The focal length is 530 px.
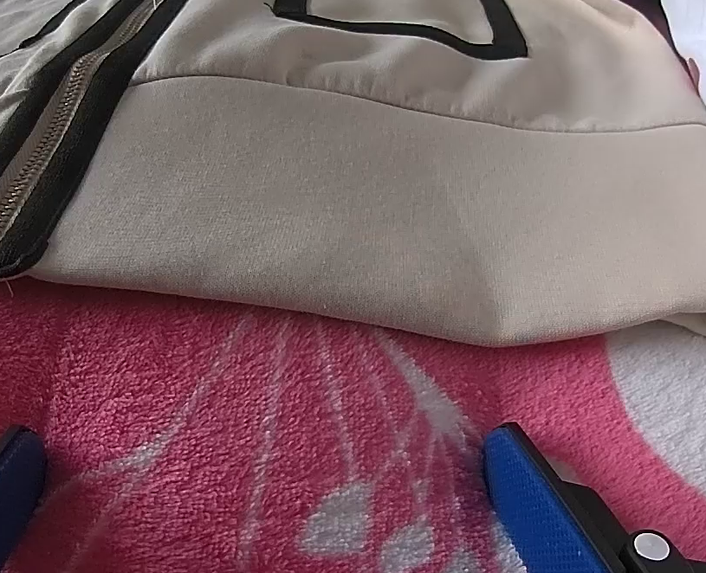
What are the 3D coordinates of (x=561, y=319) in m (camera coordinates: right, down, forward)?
(0.053, 0.008, 0.126)

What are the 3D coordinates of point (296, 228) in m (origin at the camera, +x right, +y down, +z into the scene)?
(-0.014, -0.014, 0.132)

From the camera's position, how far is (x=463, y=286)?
131mm

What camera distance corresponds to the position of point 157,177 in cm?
13.8

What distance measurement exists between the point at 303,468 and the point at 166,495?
0.029 m

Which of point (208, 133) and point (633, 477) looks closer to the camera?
point (633, 477)

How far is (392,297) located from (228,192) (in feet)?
0.167

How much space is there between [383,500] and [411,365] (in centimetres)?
3.4

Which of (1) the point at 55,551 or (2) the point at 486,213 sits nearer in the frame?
(1) the point at 55,551

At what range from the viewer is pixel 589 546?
7.0 centimetres

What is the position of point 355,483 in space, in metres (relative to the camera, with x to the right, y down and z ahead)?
(0.001, 0.041, 0.106)

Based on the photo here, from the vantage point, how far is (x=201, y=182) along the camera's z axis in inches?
5.42

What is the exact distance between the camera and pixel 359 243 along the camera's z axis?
13.3 cm

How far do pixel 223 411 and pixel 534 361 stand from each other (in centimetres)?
7.6

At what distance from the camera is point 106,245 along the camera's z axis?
12.3cm

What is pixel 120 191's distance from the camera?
0.442 ft

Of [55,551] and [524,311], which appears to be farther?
[524,311]

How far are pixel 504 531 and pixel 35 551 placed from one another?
0.323 feet

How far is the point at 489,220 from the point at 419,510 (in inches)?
3.12

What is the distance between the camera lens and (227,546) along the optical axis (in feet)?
0.309

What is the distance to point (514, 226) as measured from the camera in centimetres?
14.4
